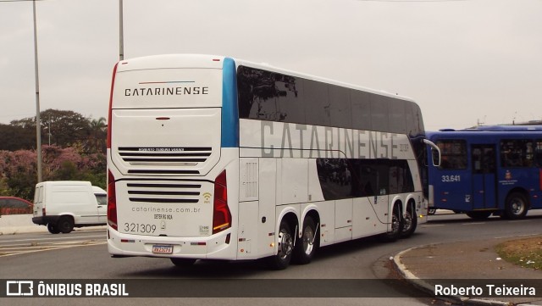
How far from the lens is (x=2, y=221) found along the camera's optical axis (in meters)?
35.9

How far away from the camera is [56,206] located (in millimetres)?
30672

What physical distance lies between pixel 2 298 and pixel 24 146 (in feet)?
198

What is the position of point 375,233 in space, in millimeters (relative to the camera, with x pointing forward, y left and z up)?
(19781, -2618, -2014)

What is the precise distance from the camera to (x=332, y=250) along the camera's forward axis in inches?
763

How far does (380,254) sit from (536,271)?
5.55 meters

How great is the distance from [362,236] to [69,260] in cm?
687

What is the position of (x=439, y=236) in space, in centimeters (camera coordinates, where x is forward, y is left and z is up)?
(2283, -488, -240)

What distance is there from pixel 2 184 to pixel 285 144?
1561 inches

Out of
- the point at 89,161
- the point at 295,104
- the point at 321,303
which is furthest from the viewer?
the point at 89,161

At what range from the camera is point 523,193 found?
29188 millimetres

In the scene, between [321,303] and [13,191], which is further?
[13,191]

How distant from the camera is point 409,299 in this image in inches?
450

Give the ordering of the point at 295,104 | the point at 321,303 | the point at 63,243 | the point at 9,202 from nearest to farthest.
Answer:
the point at 321,303 → the point at 295,104 → the point at 63,243 → the point at 9,202

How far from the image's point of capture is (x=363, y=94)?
19141 mm

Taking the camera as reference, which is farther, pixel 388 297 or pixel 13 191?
pixel 13 191

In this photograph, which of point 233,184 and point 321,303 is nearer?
point 321,303

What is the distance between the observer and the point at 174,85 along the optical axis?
13.6 metres

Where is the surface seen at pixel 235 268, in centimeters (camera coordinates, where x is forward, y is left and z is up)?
(1551, 71, -226)

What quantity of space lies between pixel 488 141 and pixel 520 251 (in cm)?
1278

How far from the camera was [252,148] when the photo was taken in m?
13.9

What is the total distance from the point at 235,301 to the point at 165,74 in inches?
178

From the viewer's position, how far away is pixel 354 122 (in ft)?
60.5
